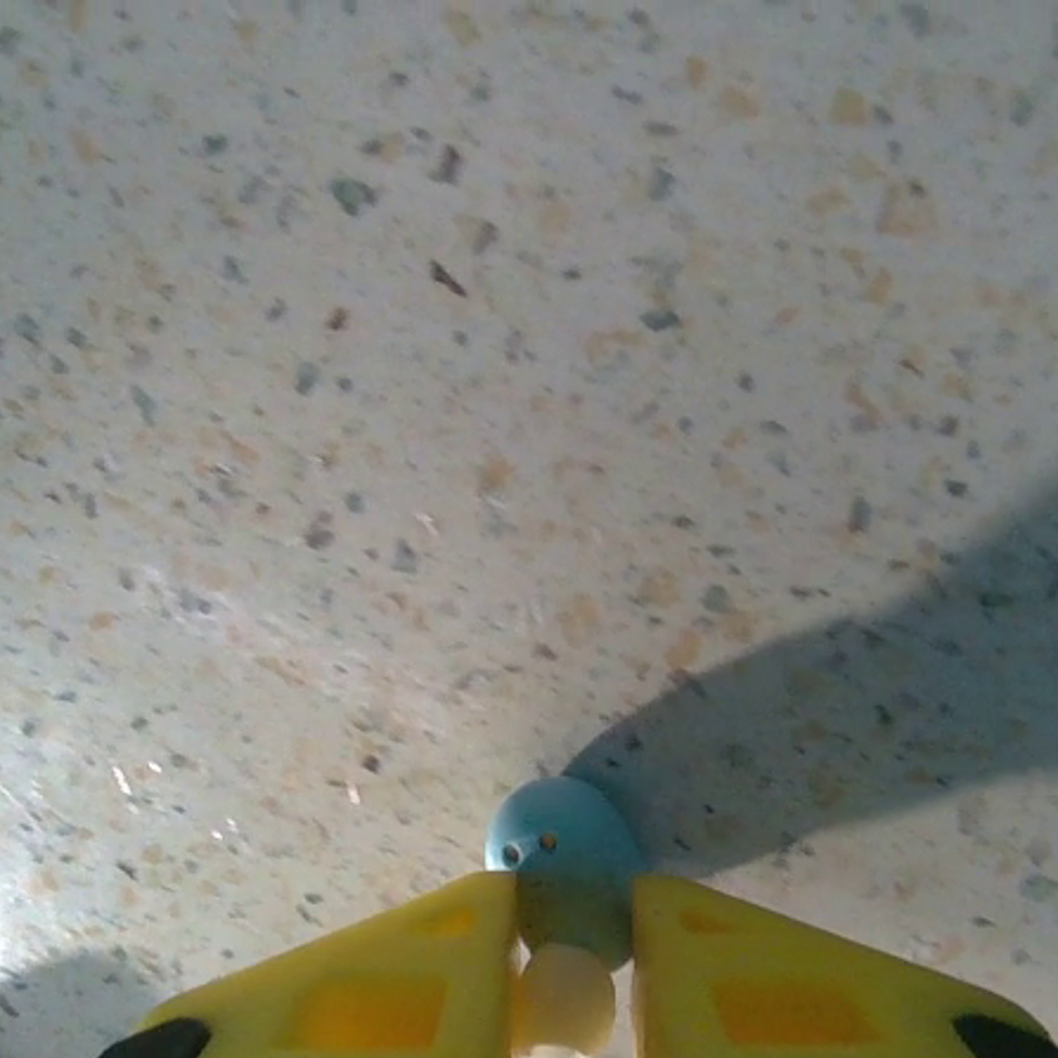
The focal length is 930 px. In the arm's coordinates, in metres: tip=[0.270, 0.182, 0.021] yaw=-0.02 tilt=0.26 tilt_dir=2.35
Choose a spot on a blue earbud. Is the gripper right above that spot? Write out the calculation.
Blue earbud: pixel (559, 841)
Where the gripper would land: (577, 914)
Gap right in the picture ~ -0.003 m
Gap up in the picture ~ 0.006 m
Picture right, in the arm's axes = (cos(yaw), sin(yaw)) = (cos(-0.02), sin(-0.02)) = (1.000, -0.020)
Picture up, in the arm's axes = (-sin(yaw), cos(yaw)) = (0.020, 1.000)
Move = gap right * picture right + gap up * picture up = -0.003 * (1.000, -0.020) + 0.006 * (0.020, 1.000) = (-0.003, 0.006) m
Goal = tip + move = (0.270, 0.182) + (-0.003, 0.006) = (0.267, 0.188) m
Length of the move = sqrt((-0.003)**2 + 0.006**2) = 0.007 m
Lined up (within 0.02 m)? 0.007 < 0.02, so yes
